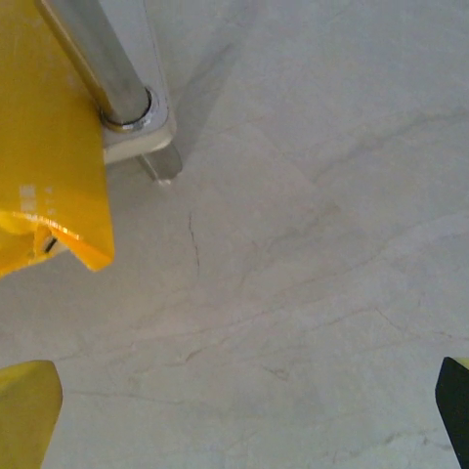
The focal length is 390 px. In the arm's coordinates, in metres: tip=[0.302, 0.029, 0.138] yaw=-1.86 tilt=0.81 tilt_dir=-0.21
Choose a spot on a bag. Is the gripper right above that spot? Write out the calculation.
Bag: at (20, 166)
Where the gripper would land: (268, 378)
Gap right in the picture ≈ -0.093 m
Gap up in the picture ≈ 0.080 m
Picture right, in the arm's axes = (cos(yaw), sin(yaw)) = (cos(-1.86), sin(-1.86)) = (-0.285, -0.958)
Picture up, in the arm's axes = (-sin(yaw), cos(yaw)) = (0.958, -0.285)
Move = gap right × picture right + gap up × picture up = -0.093 × (-0.285, -0.958) + 0.080 × (0.958, -0.285) = (0.103, 0.066) m
Target = tip + move = (0.302, 0.029) + (0.103, 0.066) = (0.405, 0.095) m
Length of the move = √(0.103² + 0.066²) = 0.122 m
Lined up (within 0.02 m)? 0.122 ≥ 0.02, so no
